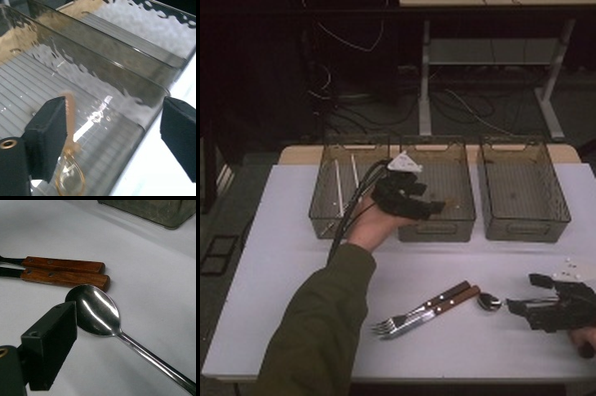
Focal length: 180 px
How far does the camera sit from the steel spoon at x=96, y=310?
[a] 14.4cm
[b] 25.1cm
[a]
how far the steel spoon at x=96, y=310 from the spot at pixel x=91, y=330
1.6cm
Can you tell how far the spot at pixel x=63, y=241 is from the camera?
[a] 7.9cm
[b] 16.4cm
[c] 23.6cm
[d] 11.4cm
[c]
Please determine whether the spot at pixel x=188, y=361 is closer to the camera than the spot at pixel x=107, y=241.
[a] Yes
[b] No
[a]
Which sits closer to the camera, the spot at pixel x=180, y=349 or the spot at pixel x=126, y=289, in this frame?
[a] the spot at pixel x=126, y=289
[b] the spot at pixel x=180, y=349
[b]
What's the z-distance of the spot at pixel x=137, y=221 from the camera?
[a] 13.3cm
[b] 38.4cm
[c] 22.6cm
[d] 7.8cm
[c]
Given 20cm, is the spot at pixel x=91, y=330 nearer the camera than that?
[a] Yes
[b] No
[a]
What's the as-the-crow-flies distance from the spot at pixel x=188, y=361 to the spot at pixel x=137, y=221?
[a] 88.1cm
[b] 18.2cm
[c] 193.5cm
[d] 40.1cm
[b]
